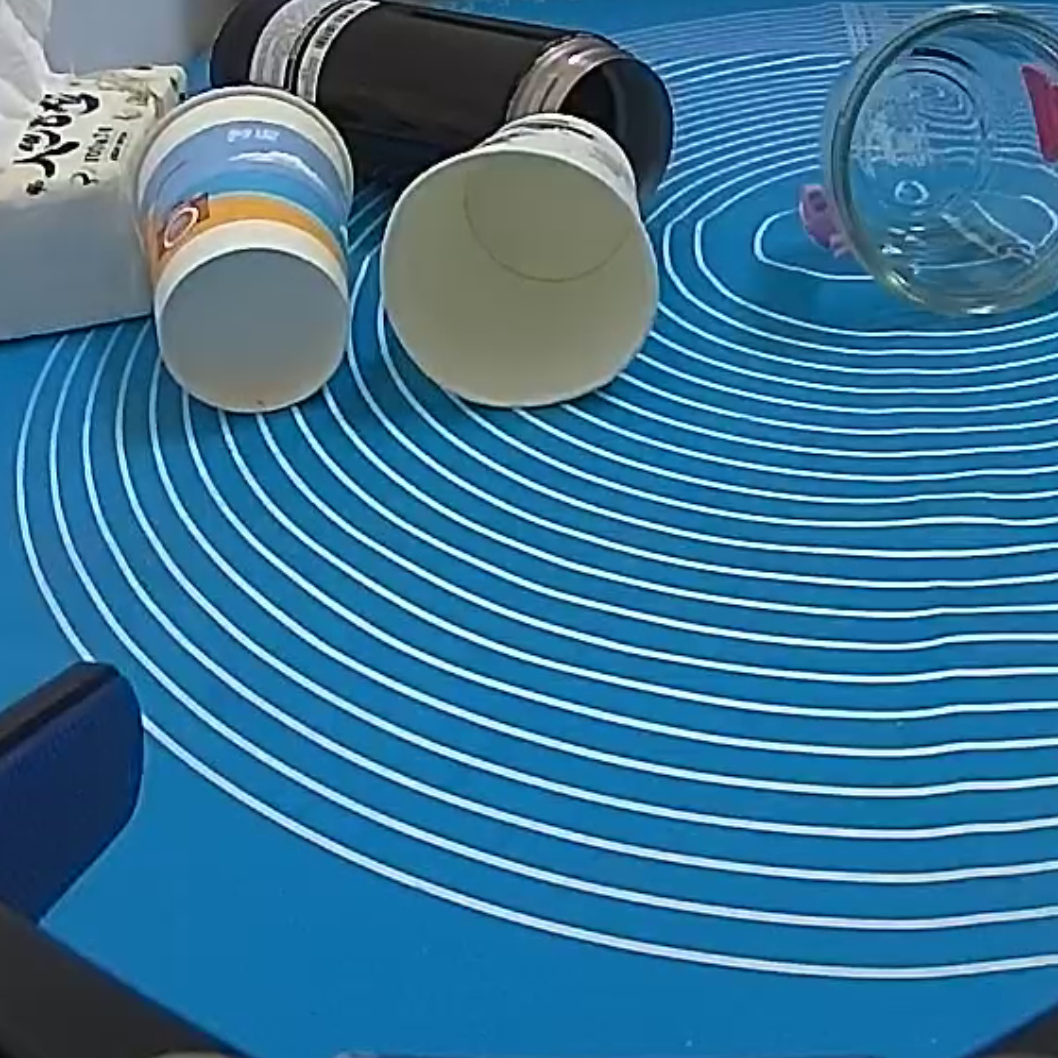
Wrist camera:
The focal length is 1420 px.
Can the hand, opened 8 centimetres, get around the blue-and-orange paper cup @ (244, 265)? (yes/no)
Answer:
yes
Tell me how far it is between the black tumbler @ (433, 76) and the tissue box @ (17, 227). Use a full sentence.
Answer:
The black tumbler @ (433, 76) and the tissue box @ (17, 227) sit about 14.4 centimetres from each other.
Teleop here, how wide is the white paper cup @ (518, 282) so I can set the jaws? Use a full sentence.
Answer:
In reality, the white paper cup @ (518, 282) is 6.8 centimetres wide.
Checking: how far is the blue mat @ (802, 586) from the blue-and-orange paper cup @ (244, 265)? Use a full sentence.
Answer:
In the real scene, the blue mat @ (802, 586) and the blue-and-orange paper cup @ (244, 265) are separated by 16.3 centimetres, point to point.
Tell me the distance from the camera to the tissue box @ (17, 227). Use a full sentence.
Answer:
The distance from the camera to the tissue box @ (17, 227) comes out to 41.3 centimetres.
